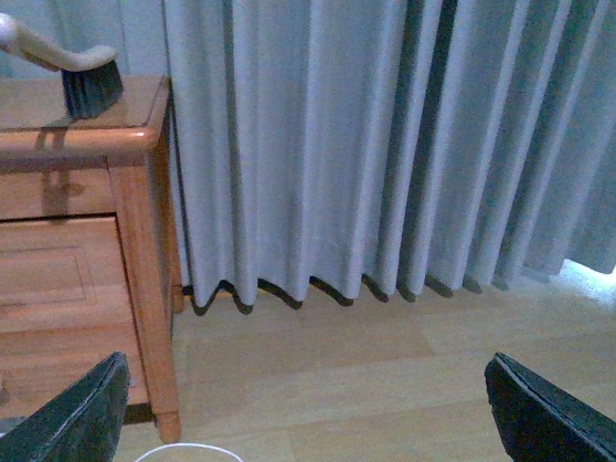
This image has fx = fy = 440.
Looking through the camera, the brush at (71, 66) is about 43.3 centimeters away.
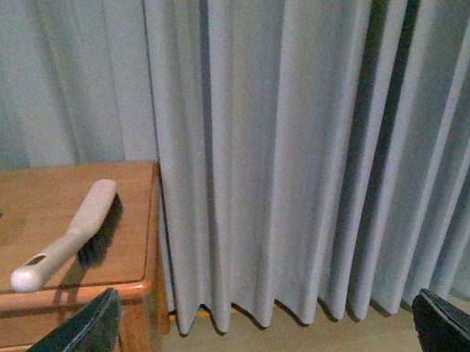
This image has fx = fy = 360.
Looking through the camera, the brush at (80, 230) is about 40.1 centimeters away.
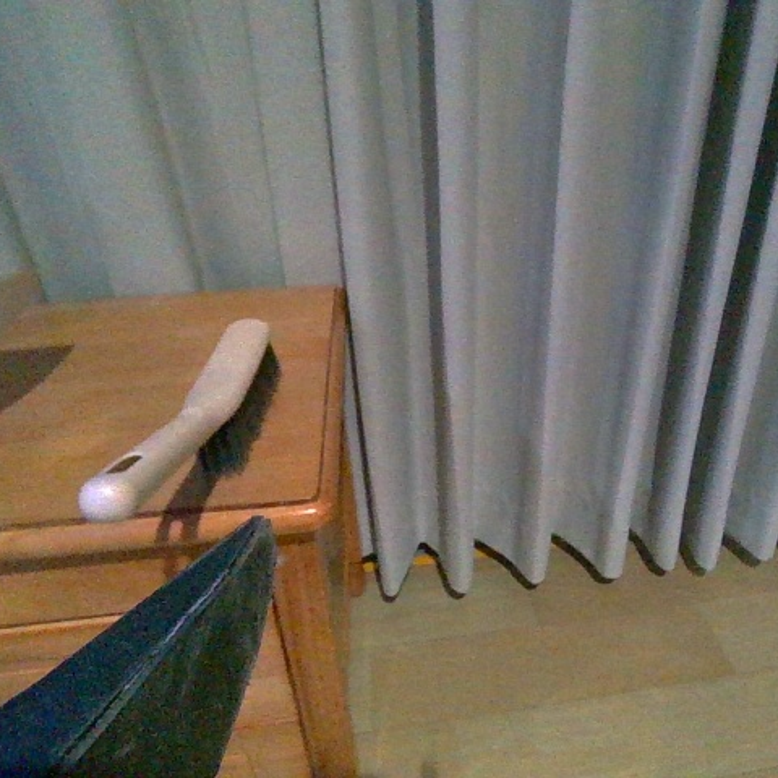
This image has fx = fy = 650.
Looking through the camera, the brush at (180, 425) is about 37.6 centimeters away.
